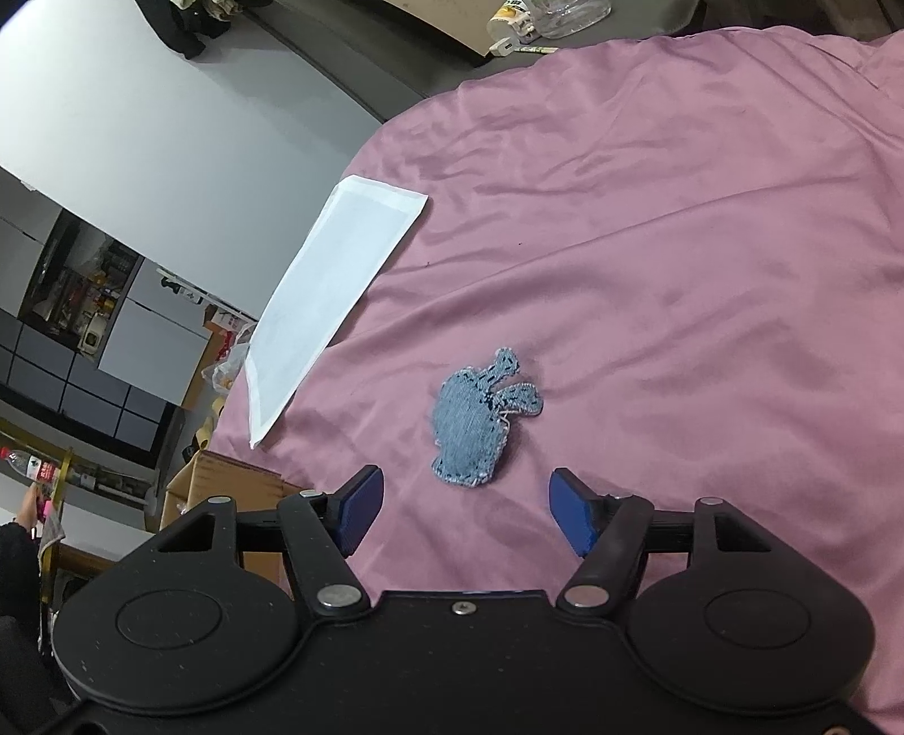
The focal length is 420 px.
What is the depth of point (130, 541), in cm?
125.6
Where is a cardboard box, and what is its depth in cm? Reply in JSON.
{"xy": [255, 488], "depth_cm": 28.0}
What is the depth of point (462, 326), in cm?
26.3
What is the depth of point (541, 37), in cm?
45.7
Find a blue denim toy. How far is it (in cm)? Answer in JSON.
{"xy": [469, 414], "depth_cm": 20.5}
